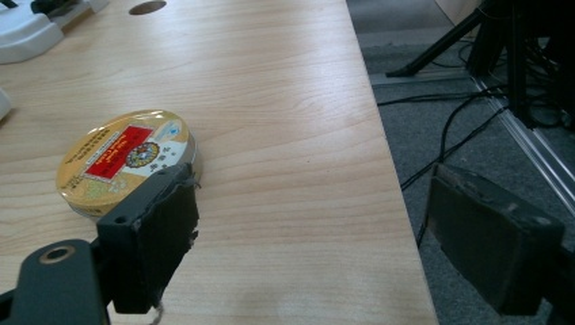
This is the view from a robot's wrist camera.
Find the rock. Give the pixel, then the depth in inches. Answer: rock not visible
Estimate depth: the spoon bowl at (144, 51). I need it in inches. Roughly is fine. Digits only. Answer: not found
